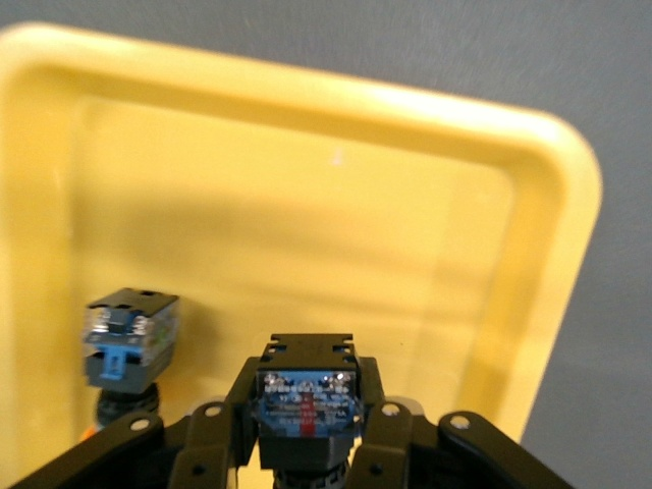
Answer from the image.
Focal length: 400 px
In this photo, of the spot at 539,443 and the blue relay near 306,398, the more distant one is the spot at 539,443.
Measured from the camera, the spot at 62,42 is 15.2 centimetres away.
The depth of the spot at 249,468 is 23.6 centimetres.
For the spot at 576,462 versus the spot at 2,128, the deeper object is the spot at 576,462.
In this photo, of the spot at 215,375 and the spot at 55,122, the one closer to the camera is the spot at 55,122.
